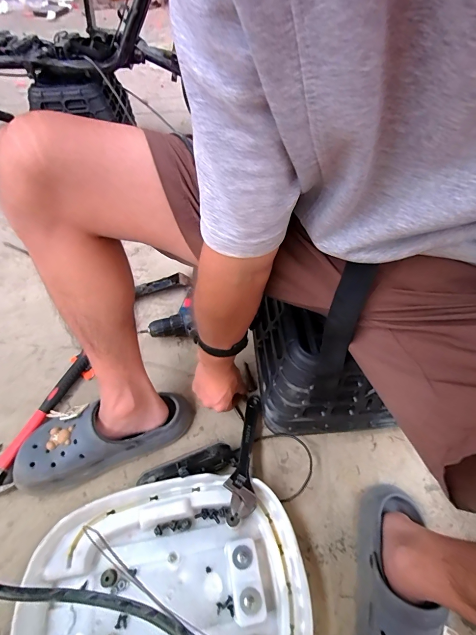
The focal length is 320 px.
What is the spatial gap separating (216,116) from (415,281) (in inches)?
9.03

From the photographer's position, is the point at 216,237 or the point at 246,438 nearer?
the point at 216,237

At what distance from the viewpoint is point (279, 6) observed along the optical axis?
0.138m

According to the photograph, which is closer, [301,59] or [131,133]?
[301,59]

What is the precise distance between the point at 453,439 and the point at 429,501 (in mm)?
320

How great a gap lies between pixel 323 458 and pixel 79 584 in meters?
0.397

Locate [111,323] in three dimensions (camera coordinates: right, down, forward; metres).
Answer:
(-0.165, 0.008, 0.413)

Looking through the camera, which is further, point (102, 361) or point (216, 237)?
point (102, 361)

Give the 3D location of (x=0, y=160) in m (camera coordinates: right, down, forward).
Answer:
(-0.219, -0.145, 0.292)

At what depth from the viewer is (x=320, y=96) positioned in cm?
16.7

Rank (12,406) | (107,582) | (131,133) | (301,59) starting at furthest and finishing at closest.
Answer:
(12,406) > (107,582) > (131,133) > (301,59)

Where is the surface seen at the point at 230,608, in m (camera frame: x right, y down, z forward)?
(-0.009, 0.388, 0.422)

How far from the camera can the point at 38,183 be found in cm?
30.0

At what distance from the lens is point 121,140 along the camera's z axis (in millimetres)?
316

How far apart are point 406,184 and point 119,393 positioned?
0.436 m

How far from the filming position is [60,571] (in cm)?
42.5

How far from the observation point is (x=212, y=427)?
570 millimetres

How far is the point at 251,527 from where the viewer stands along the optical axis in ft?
1.566

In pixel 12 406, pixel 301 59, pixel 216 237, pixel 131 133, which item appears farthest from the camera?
pixel 12 406

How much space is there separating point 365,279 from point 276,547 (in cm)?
40.3

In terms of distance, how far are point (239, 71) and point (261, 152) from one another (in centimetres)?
4.4

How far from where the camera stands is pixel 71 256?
357mm

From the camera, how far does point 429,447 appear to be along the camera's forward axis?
0.307 m
